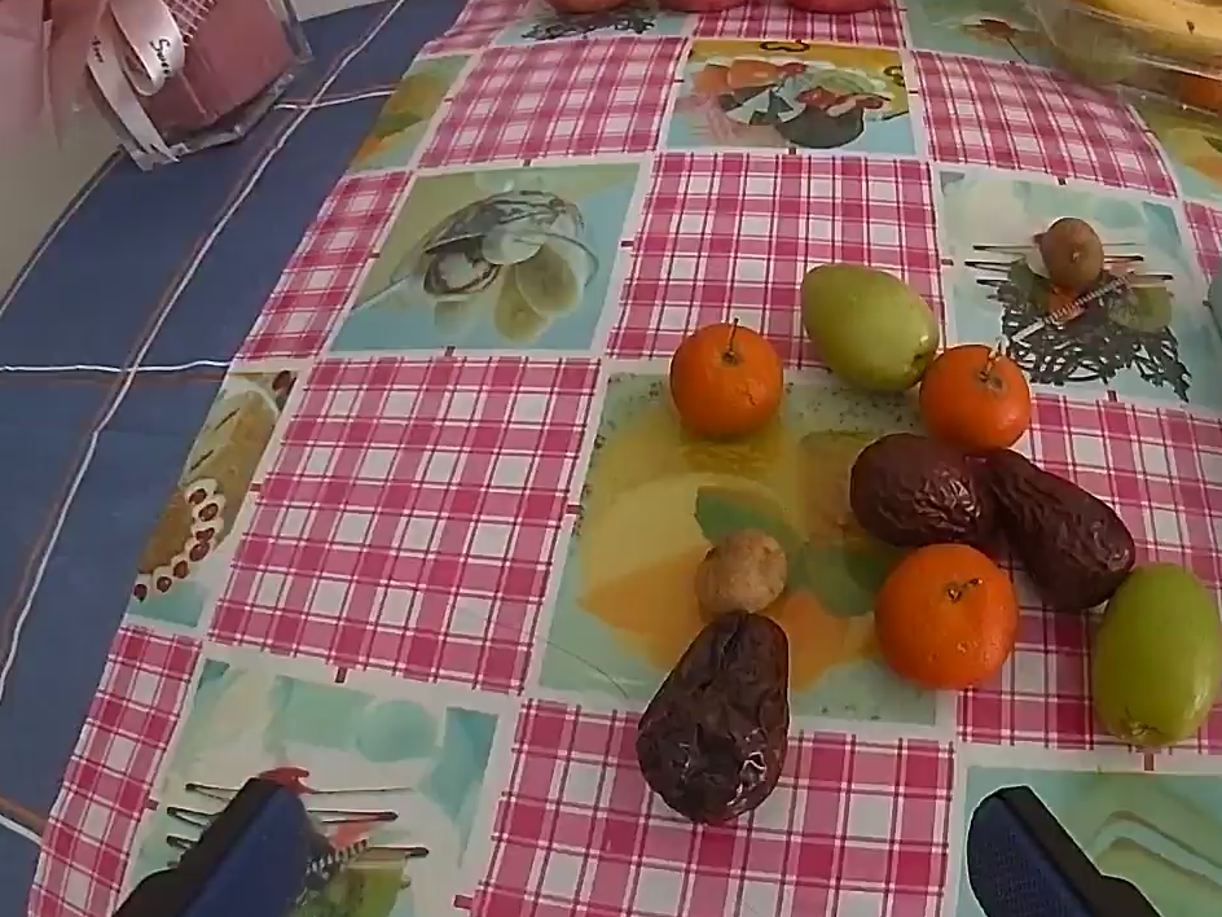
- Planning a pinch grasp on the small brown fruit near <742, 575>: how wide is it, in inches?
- ~1.0 inches.
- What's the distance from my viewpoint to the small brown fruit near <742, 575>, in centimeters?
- ~20.8 centimeters.
